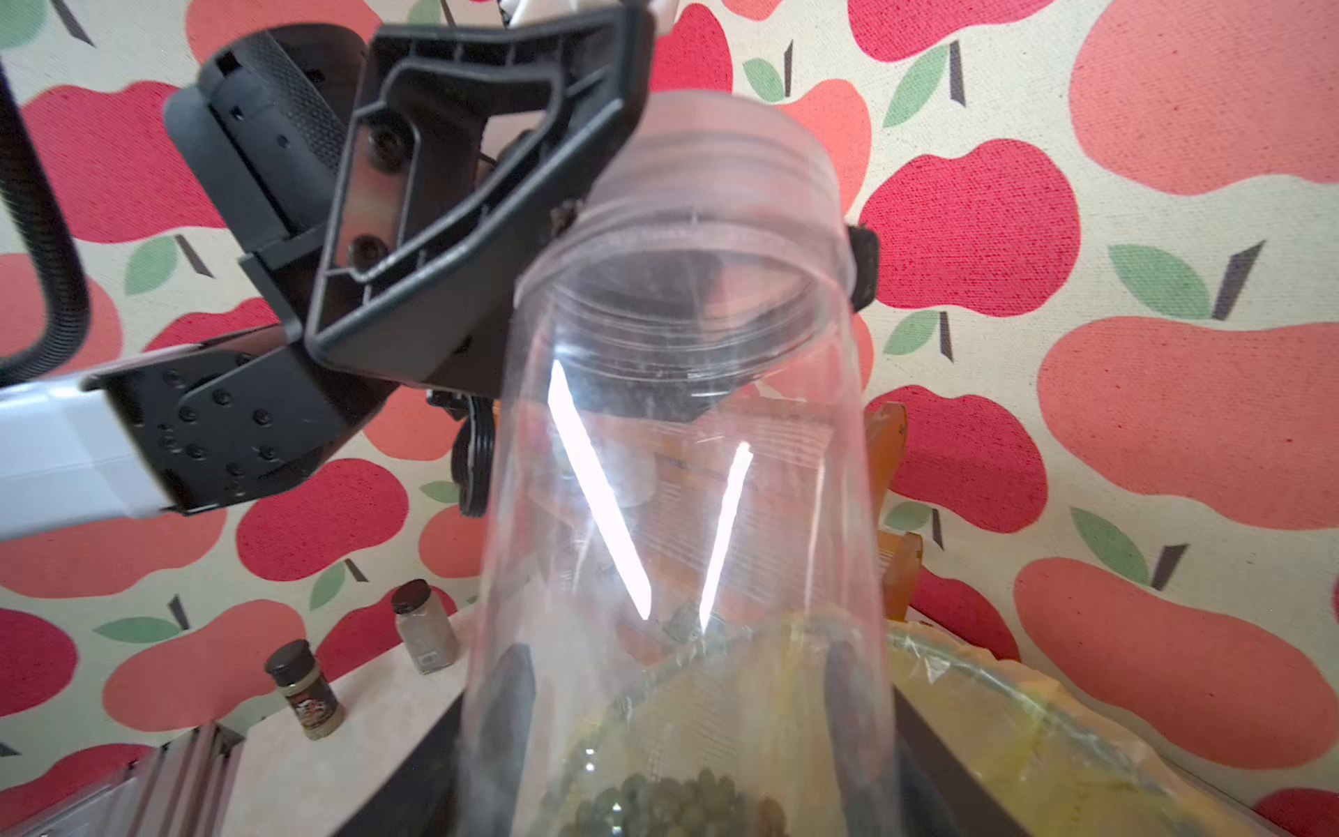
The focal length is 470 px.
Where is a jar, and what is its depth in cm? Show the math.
Position in the image: (420, 614)
Edge pixels: (405, 584), (443, 667)
Size in pixels = √((443 - 405)² + (667 - 584)²) = 91 px
Actual size ≈ 11.2 cm
Distance = focal length × actual size / size in pixels = 470 × 11.2 / 91 = 57.8 cm
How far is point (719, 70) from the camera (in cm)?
55.7
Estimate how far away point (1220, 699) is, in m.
0.364
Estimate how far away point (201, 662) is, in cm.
59.0
